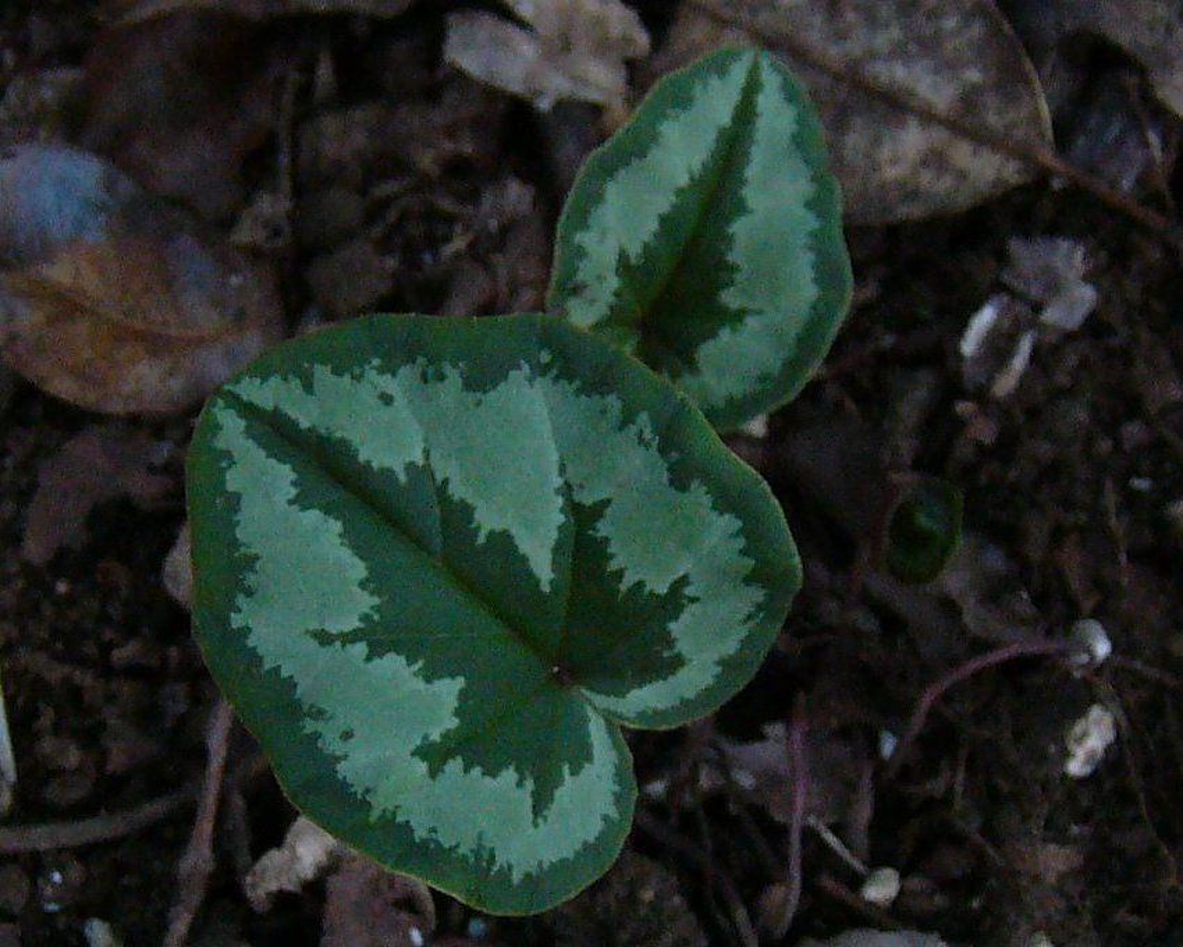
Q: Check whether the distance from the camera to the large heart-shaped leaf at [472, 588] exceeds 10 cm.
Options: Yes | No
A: Yes
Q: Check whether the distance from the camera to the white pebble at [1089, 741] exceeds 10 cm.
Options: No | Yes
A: Yes
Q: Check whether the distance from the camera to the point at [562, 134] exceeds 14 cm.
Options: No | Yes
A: Yes
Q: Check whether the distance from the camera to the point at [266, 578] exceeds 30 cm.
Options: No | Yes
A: No
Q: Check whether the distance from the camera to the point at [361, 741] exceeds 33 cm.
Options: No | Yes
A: No
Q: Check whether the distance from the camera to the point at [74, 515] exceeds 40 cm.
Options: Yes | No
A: No
